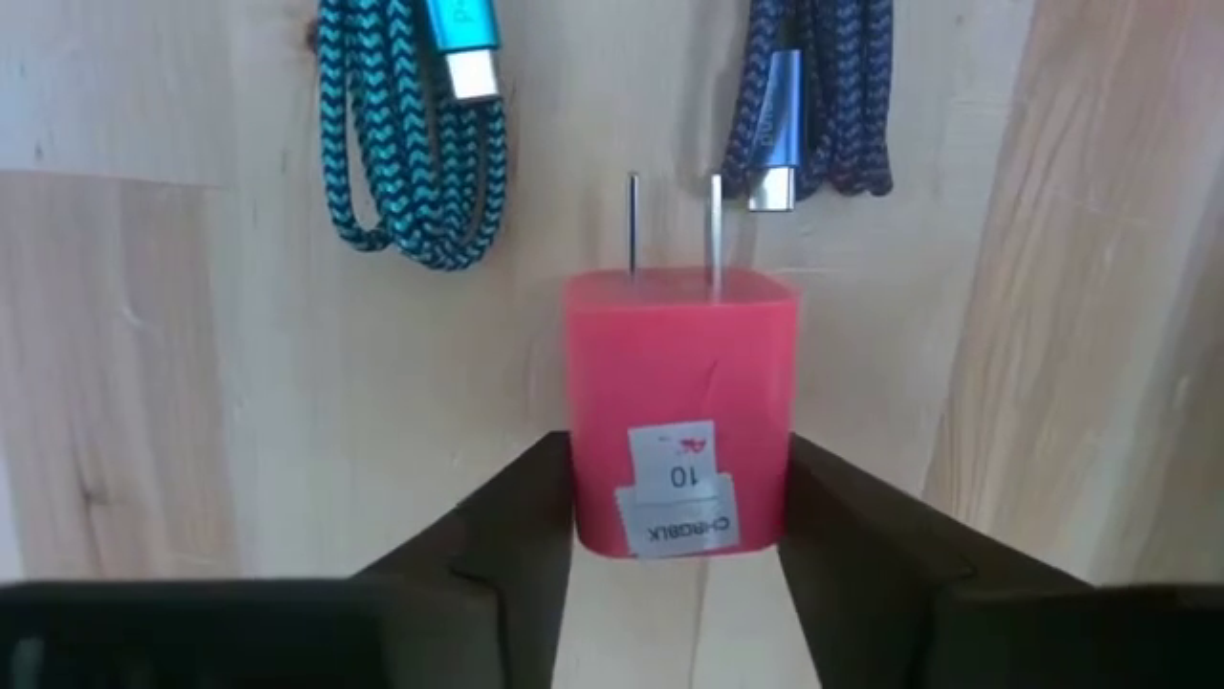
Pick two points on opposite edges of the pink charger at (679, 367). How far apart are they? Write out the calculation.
Physical size ≈ 3.1 cm
Edge pixels: (568, 367), (792, 367)
Size in pixels = 792 - 568 = 224 px
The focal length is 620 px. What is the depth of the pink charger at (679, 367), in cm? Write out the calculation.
Depth = focal length × physical size / size in pixels = 620 × 3.1 / 224 = 8.6 cm
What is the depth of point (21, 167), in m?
0.101
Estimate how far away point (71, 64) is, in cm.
9.8
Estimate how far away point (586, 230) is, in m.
0.111
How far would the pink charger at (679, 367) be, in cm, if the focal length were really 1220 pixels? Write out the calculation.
Depth = focal length × physical size / size in pixels = 1220 × 3.1 / 224 = 16.9 cm
